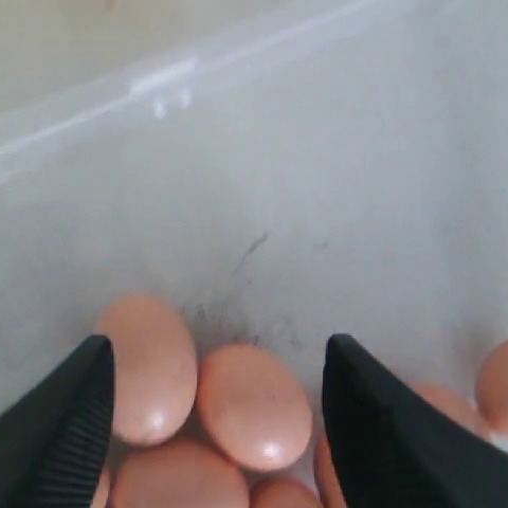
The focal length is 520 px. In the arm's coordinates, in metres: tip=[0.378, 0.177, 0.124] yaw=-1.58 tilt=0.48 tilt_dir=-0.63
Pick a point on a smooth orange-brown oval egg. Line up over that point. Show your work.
Smooth orange-brown oval egg: at (157, 364)
Where the gripper would land: (156, 321)
Gap right in the picture ≈ 0.000 m
Gap up in the picture ≈ -0.016 m
Picture right, in the arm's axes = (cos(yaw), sin(yaw)) = (cos(-1.58), sin(-1.58)) = (-0.009, -1.000)
Picture up, in the arm's axes = (-sin(yaw), cos(yaw)) = (1.000, -0.009)
Move = gap right * picture right + gap up * picture up = 0.000 * (-0.009, -1.000) + (-0.016) * (1.000, -0.009) = (-0.016, 0.000) m
New position = tip + move = (0.378, 0.177) + (-0.016, 0.000) = (0.362, 0.177) m
Length of the move = sqrt((-0.016)^2 + 0.000^2) = 0.016 m
Lined up to begin with (within 0.02 m)? 0.016 < 0.02, so yes
